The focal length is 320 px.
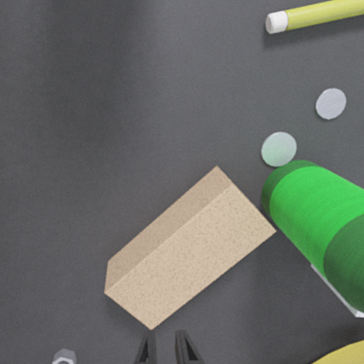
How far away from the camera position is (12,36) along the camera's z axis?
6.81 inches

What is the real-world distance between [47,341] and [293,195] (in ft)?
0.71

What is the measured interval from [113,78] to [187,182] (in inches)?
3.28

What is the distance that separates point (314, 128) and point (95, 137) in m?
0.14

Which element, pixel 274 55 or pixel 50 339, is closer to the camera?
pixel 274 55

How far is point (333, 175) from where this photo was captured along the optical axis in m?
0.20

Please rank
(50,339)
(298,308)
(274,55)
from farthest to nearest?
(298,308)
(50,339)
(274,55)

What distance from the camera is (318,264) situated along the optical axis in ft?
0.55

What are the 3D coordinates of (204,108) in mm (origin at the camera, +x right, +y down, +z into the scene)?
(14, -47, 204)

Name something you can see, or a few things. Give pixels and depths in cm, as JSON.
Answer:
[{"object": "pen", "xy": [339, 9], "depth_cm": 18.6}, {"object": "coin", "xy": [278, 149], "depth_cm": 21.9}, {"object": "box", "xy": [185, 249], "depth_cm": 19.6}]

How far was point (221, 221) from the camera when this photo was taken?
19.2 centimetres

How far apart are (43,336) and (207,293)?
13.5 centimetres

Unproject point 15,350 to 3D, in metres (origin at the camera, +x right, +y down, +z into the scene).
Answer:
(-0.134, 0.136, 0.249)

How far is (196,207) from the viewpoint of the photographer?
0.19m

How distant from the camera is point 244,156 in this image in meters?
0.22

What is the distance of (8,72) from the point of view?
179 mm

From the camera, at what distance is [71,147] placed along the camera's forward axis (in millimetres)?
200
